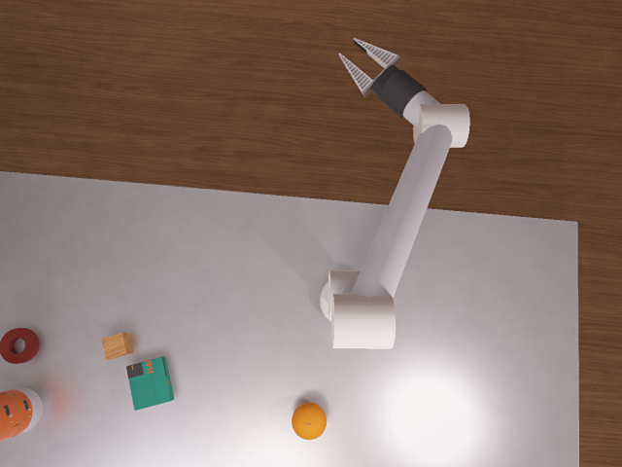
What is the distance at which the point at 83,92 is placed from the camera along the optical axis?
2.034 m

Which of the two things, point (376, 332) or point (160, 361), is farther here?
point (160, 361)

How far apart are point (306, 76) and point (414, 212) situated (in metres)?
1.331

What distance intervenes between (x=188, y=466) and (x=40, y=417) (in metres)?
0.312

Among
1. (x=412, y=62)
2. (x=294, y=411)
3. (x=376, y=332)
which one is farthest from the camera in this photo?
(x=412, y=62)

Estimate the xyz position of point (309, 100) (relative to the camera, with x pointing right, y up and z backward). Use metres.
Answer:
(-0.006, 0.516, -2.045)

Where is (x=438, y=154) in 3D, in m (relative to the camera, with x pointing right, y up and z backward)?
(0.231, 0.143, -0.952)

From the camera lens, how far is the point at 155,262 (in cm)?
111.6

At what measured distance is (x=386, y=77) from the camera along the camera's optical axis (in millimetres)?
1052

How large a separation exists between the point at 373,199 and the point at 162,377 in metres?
1.149

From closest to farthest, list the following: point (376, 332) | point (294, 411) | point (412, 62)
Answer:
point (376, 332) → point (294, 411) → point (412, 62)

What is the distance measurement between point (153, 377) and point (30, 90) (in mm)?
1505

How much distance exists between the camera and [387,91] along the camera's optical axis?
1.035 metres

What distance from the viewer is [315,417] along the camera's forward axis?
100.6 cm

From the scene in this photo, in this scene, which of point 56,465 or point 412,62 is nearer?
point 56,465

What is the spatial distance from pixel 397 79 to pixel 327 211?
0.308 metres

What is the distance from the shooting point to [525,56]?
209.6 cm

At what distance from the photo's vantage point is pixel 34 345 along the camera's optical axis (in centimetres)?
106.1

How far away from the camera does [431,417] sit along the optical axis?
1069 mm

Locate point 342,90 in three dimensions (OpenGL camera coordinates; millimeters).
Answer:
(123, 556, -2055)

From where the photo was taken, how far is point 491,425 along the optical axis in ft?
3.505

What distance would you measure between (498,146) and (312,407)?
140.6 centimetres

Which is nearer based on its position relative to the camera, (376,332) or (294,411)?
(376,332)
